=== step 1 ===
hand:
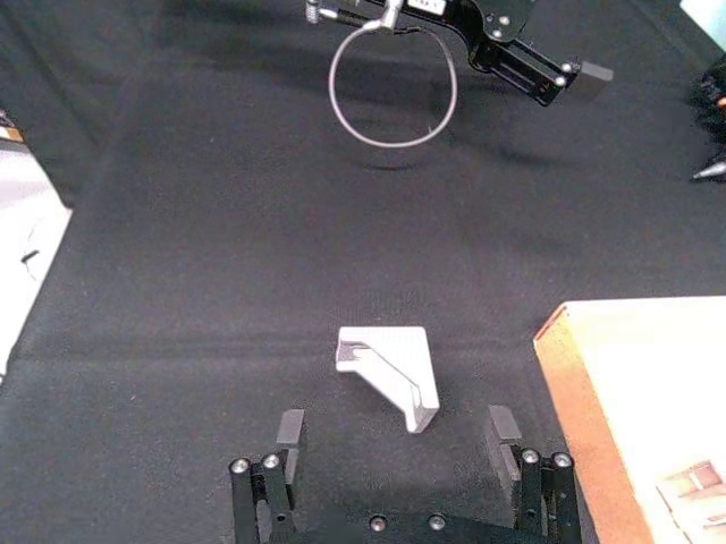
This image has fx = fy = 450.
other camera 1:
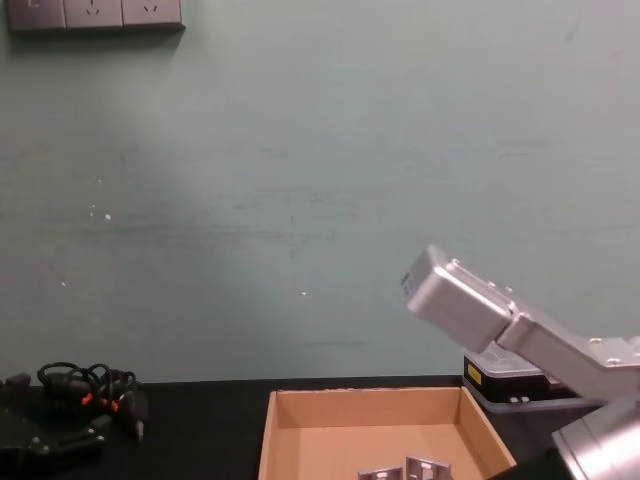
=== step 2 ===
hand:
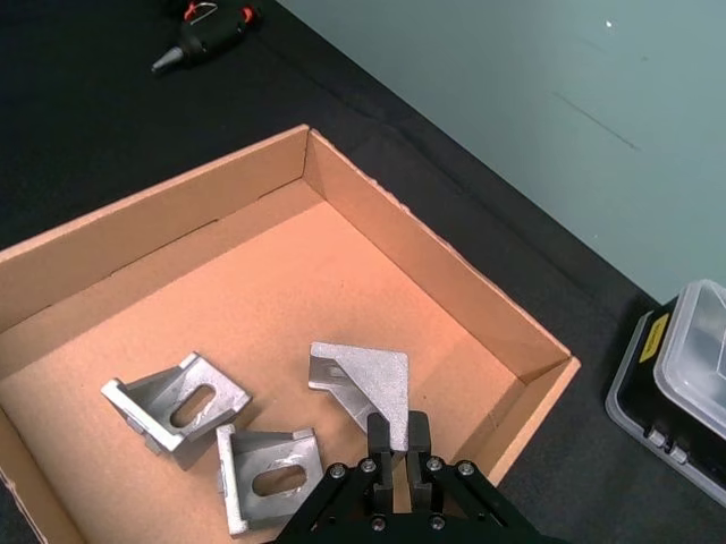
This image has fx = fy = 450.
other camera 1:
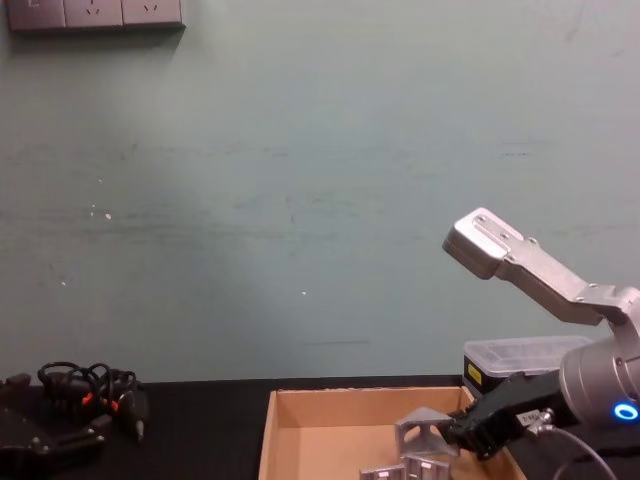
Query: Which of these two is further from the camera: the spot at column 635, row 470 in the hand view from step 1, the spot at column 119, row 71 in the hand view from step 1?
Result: the spot at column 119, row 71 in the hand view from step 1
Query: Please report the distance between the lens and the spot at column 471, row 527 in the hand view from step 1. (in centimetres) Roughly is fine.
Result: 11 cm
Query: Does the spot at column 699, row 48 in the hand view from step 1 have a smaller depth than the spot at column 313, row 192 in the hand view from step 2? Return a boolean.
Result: false
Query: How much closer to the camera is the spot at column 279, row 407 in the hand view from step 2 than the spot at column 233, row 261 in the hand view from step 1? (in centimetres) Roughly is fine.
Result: 5 cm
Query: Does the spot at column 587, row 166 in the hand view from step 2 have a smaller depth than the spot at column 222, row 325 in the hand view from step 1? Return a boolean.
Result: false
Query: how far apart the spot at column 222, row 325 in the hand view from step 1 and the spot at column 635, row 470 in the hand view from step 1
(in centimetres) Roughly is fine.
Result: 22 cm
